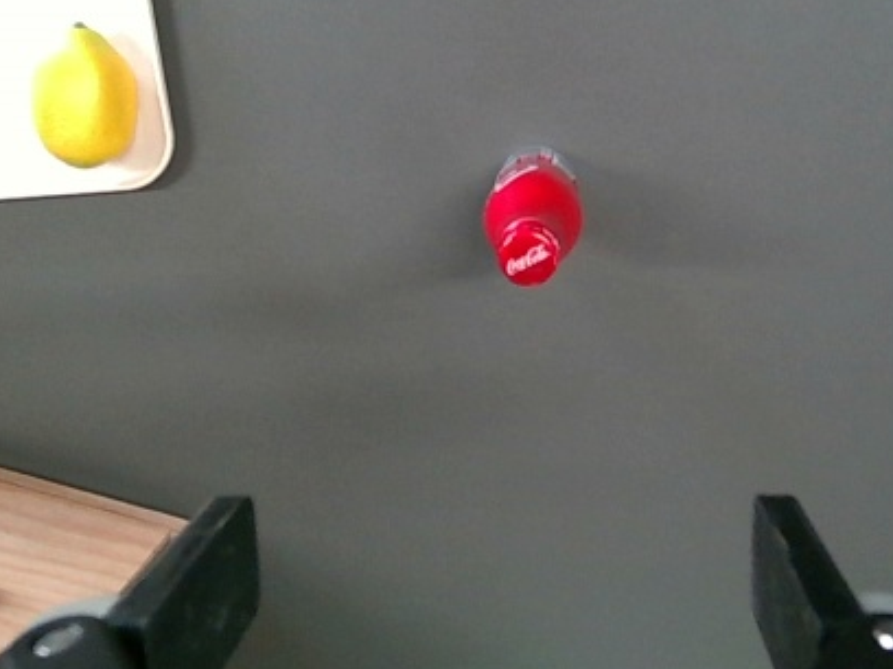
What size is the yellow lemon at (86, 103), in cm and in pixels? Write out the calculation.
Physical size ≈ 7.0 cm
Opposite edges: (47, 150), (123, 60)
Size in pixels = sqrt((123 - 47)^2 + (150 - 60)^2) = 118 px
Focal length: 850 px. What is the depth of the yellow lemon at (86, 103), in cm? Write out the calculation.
Distance = focal length * physical size / size in pixels = 850 * 7.0 / 118 = 50.4 cm
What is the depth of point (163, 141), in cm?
53.5
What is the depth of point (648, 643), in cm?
62.1
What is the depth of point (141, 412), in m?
0.583
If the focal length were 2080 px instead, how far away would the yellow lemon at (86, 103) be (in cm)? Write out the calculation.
Distance = focal length * physical size / size in pixels = 2080 * 7.0 / 118 = 123.4 cm
